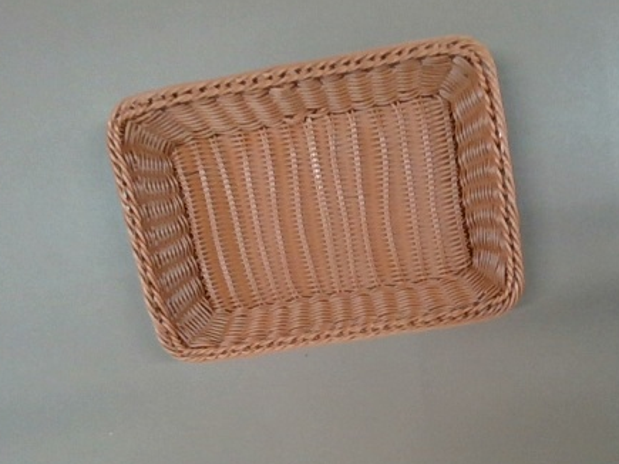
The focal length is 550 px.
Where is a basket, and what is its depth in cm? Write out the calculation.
Position in the image: (323, 201)
Endpoints: (130, 238), (510, 169)
Size in the image = √((510 - 130)² + (238 - 169)²) = 386 px
Physical size ≈ 34.4 cm
Distance = focal length × physical size / size in the image = 550 × 34.4 / 386 = 49.0 cm
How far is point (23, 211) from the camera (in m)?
0.56
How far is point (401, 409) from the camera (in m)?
0.59
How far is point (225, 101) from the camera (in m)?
0.49
